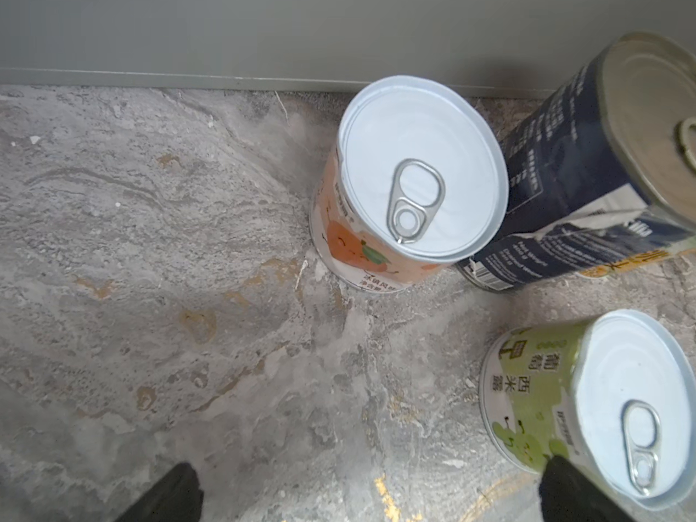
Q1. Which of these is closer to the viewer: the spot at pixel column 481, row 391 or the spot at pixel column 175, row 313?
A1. the spot at pixel column 175, row 313

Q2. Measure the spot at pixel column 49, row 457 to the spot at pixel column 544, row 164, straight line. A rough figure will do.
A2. 214 millimetres

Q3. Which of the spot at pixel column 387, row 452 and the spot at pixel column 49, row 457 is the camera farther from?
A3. the spot at pixel column 387, row 452

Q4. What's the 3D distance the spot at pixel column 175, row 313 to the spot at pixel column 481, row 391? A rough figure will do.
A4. 156 millimetres

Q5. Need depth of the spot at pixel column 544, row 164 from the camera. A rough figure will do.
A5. 141 millimetres

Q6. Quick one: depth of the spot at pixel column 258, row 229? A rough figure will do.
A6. 185 millimetres

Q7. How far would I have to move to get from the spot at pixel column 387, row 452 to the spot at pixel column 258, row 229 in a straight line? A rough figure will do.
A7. 119 millimetres

